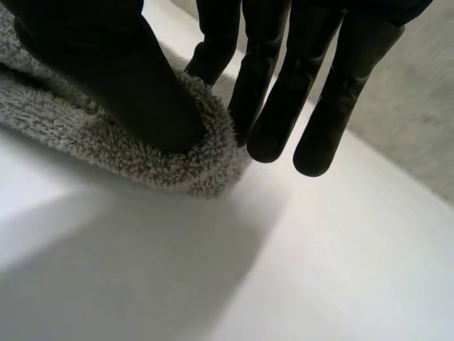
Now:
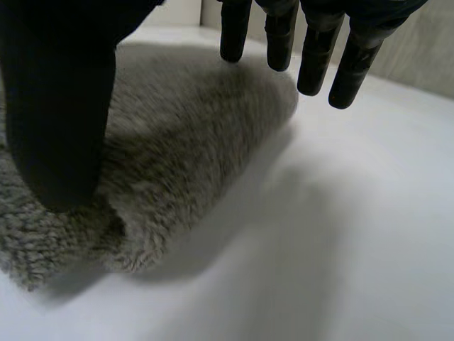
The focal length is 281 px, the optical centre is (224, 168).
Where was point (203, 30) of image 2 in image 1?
out of view
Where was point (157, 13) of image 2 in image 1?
out of view
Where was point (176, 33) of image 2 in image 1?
out of view
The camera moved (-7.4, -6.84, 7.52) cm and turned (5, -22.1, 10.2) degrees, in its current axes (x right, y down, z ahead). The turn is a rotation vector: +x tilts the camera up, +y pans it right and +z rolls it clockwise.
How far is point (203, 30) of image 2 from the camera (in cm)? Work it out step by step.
Same point in image 1: out of view, so can't triangulate
Depth ~ 81.9 cm
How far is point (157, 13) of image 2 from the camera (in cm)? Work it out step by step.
Same point in image 1: out of view, so can't triangulate
Depth ~ 75.2 cm
